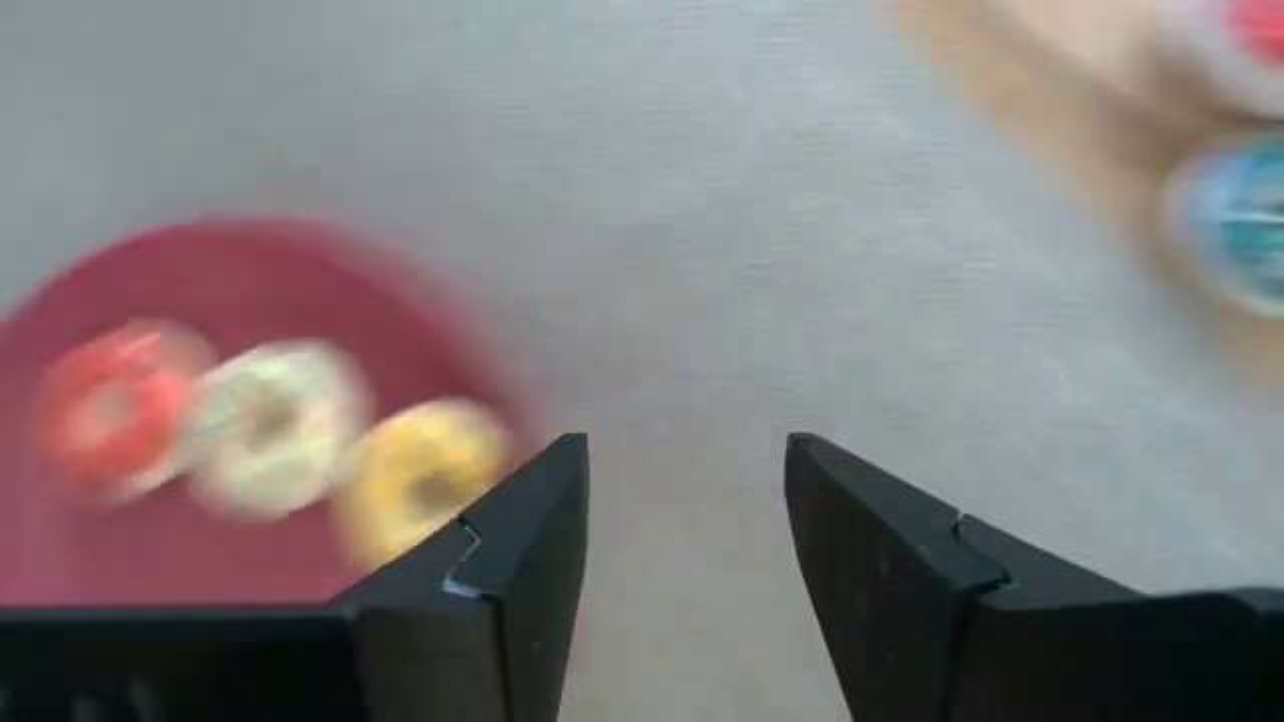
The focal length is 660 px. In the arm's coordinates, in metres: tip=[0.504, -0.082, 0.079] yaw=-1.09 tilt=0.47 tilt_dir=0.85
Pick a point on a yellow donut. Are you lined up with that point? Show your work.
Yellow donut: pixel (430, 458)
Going straight down, the gripper lands at: (729, 446)
Error right in the image ≈ -0.080 m
Error up in the image ≈ -0.004 m
Image right, in the arm's axes = (cos(yaw), sin(yaw)) = (cos(-1.09), sin(-1.09)) = (0.462, -0.887)
Image up, in the arm's axes = (-sin(yaw), cos(yaw)) = (0.887, 0.462)
Move = error right * image right + error up * image up = -0.080 * (0.462, -0.887) + (-0.004) * (0.887, 0.462) = (-0.041, 0.069) m
Goal = tip + move = (0.504, -0.082) + (-0.041, 0.069) = (0.463, -0.013) m
Distance to move = sqrt((-0.041)^2 + 0.069^2) = 0.080 m
Lined up (within 0.02 m)? 0.080 >= 0.02, so no
